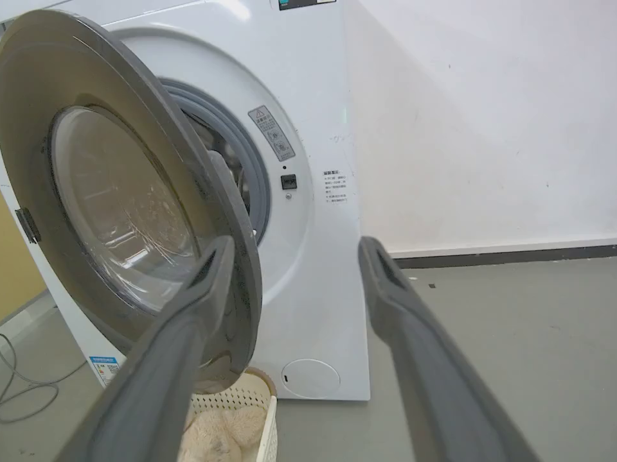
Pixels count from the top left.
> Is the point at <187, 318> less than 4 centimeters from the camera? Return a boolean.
False
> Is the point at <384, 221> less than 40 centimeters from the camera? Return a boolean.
False
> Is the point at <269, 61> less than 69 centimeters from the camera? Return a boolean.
True
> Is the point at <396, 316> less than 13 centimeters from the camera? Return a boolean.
True
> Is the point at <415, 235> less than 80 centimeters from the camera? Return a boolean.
False
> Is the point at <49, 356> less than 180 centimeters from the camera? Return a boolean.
True
